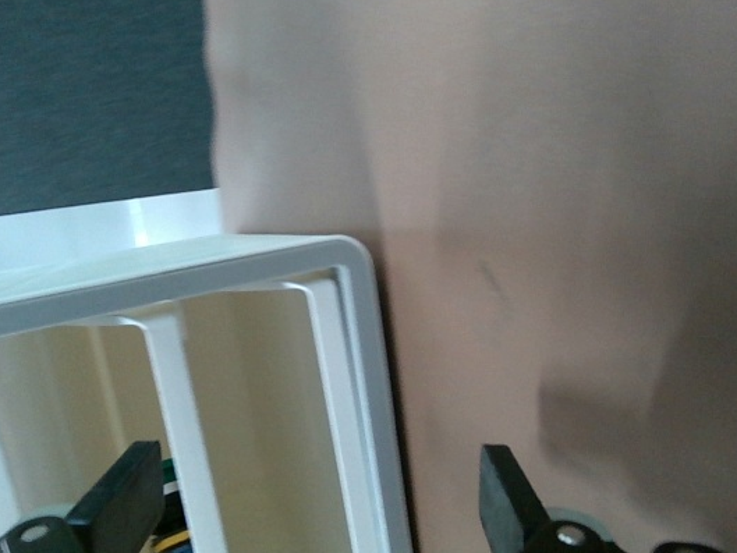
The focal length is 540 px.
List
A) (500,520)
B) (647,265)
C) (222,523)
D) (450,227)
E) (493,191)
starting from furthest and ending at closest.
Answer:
(222,523) → (450,227) → (493,191) → (500,520) → (647,265)

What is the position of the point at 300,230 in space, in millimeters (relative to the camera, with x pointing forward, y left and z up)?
(340, 43, 29)

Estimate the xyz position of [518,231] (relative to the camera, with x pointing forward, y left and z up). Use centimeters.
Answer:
(14.4, -4.0, 1.2)

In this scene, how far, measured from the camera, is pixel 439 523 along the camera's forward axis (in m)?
0.23

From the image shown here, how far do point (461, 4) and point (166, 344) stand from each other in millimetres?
153

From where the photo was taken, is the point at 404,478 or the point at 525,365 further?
the point at 404,478

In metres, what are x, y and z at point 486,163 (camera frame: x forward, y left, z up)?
(0.151, -0.033, 0.032)

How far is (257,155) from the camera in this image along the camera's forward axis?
409 mm

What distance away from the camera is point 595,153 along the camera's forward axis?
116mm

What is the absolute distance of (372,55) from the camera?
20.4cm

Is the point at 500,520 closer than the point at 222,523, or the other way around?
the point at 500,520

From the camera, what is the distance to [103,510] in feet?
0.38

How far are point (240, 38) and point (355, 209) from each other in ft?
0.74

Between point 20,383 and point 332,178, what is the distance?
0.526 ft

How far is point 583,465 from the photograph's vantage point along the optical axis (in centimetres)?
13.8

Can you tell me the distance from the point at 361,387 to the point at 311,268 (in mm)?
58

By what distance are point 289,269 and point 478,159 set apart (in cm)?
8.9

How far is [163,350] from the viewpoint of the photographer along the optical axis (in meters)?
0.20

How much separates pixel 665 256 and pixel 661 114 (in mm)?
27

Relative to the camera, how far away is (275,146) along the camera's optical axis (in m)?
0.36

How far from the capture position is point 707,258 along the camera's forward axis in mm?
97

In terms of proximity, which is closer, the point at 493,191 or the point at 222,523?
the point at 493,191

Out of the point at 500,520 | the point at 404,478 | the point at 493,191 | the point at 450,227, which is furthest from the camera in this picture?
the point at 404,478
